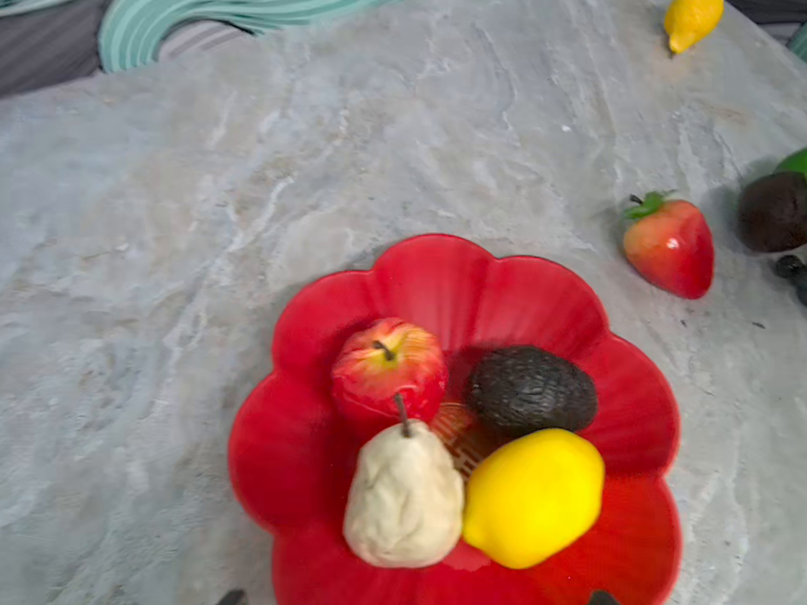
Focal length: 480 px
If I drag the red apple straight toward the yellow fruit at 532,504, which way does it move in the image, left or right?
Right

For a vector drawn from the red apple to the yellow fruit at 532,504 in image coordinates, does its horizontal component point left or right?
Right

